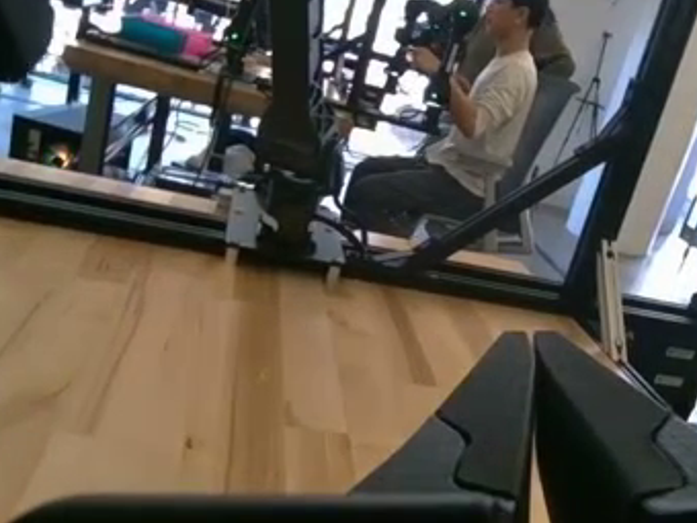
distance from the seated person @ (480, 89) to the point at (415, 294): 1.73 m.
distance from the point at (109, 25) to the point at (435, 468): 2.29 m.
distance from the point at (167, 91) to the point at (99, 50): 0.20 m.
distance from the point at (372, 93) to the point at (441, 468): 2.64 m.
